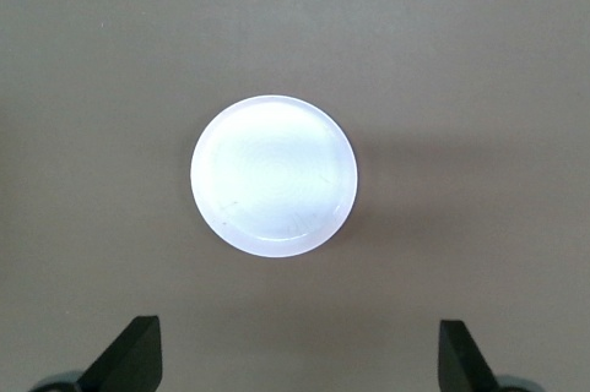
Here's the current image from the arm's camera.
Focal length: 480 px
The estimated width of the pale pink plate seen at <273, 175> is 0.18 metres.
